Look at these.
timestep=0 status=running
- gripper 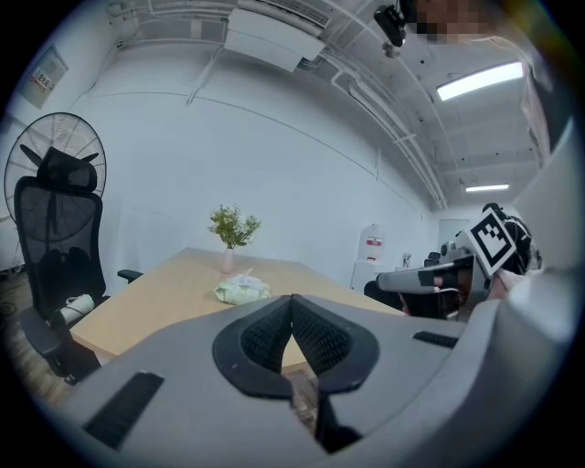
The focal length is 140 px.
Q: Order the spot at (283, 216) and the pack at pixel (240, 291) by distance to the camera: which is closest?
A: Comparing how far the spot at (283, 216) and the pack at pixel (240, 291) are from the camera, the nearer is the pack at pixel (240, 291).
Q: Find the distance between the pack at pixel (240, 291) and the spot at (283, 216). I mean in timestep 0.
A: Between the pack at pixel (240, 291) and the spot at (283, 216), the distance is 36.8 in.
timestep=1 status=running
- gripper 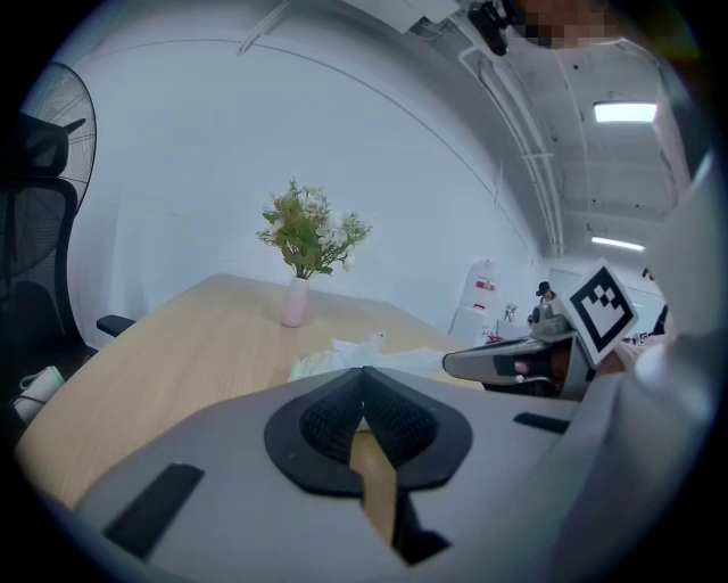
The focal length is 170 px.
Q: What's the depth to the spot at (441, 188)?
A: The spot at (441, 188) sits 45.2 in from the camera.
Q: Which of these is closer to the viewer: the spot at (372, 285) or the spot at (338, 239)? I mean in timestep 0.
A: Of the spot at (372, 285) and the spot at (338, 239), the one in front from the camera's view is the spot at (372, 285).
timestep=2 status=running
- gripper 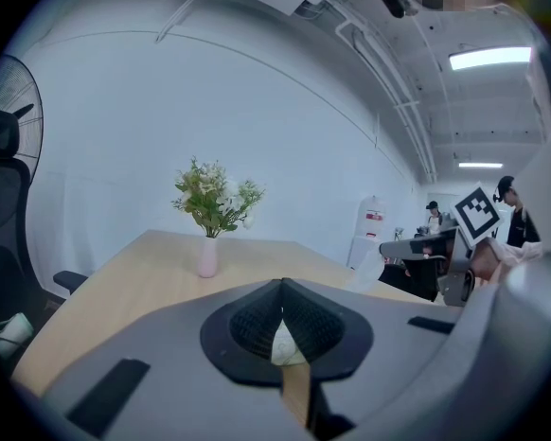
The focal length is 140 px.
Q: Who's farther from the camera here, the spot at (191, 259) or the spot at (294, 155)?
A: In terms of distance to the camera, between the spot at (191, 259) and the spot at (294, 155) the larger belongs to the spot at (294, 155).
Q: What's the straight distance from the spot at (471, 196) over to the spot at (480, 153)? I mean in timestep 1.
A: In the real scene, the spot at (471, 196) and the spot at (480, 153) are separated by 24.2 in, point to point.
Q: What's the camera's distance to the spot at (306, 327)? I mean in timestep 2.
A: Relative to the camera, the spot at (306, 327) sits at a depth of 3.1 in.
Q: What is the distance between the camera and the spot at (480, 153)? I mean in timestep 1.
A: The spot at (480, 153) is at a depth of 52.0 in.
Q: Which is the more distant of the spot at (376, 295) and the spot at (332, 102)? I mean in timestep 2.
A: Of the spot at (376, 295) and the spot at (332, 102), the more distant from the viewpoint is the spot at (332, 102).
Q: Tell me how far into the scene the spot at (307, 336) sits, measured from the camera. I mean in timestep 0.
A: Measured from the camera, the spot at (307, 336) is 3.2 in away.
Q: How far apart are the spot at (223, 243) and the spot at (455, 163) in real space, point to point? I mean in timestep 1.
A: Measured point to point, the spot at (223, 243) and the spot at (455, 163) are 68.9 in apart.
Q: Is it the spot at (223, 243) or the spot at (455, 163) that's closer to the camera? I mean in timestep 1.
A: Measured from the camera, the closer of the spot at (223, 243) and the spot at (455, 163) is the spot at (223, 243).
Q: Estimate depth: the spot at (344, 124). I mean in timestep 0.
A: The camera's distance to the spot at (344, 124) comes out to 63.1 in.
